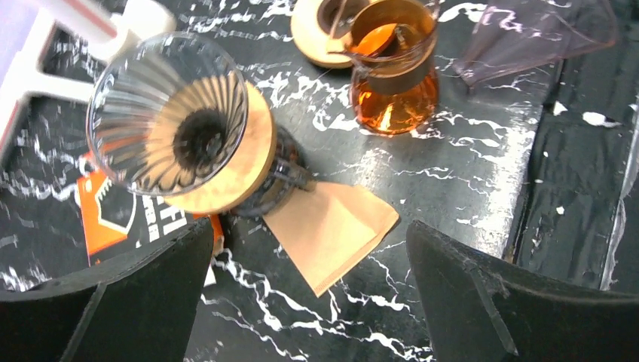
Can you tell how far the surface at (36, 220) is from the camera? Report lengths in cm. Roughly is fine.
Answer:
About 45 cm
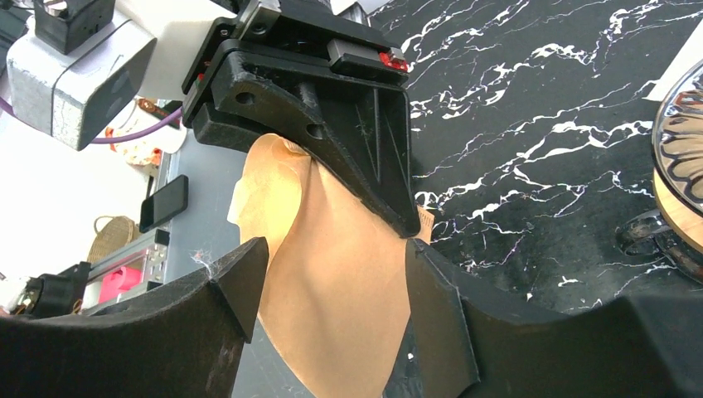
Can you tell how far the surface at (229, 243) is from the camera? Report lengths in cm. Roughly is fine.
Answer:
About 61 cm
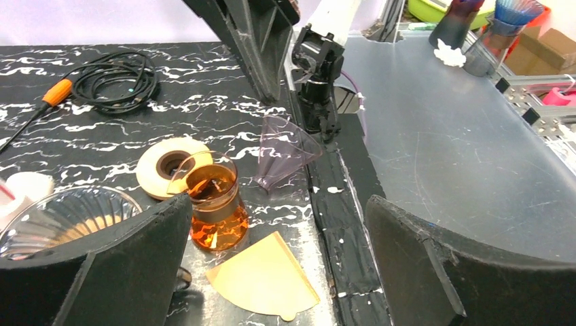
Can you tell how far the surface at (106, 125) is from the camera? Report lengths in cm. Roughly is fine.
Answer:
About 55 cm
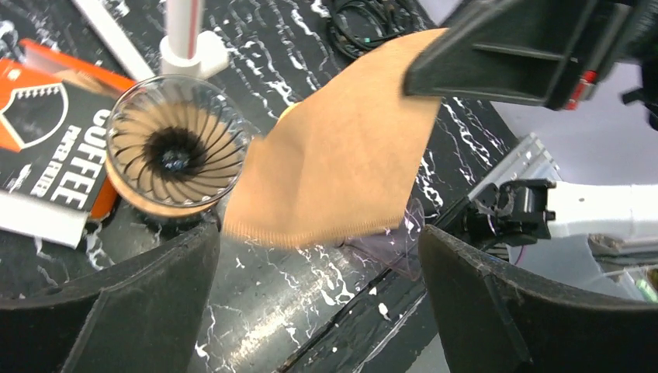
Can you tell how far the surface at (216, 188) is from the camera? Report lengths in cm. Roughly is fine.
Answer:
About 32 cm
